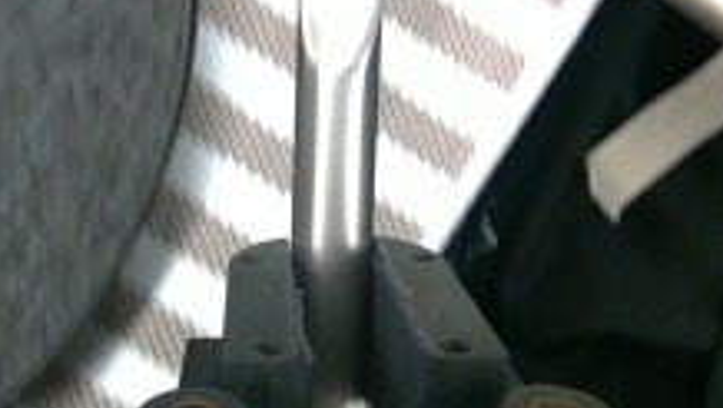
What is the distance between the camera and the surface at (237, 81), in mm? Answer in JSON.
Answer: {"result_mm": 159}
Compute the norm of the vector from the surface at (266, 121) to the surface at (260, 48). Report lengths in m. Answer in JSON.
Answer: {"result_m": 0.016}
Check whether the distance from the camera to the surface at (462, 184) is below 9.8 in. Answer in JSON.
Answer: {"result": true}
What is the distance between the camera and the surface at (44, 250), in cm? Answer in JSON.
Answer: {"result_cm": 12.8}
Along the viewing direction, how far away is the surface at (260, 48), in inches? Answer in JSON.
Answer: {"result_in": 6.3}
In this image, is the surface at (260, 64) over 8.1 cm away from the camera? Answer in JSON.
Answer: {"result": true}
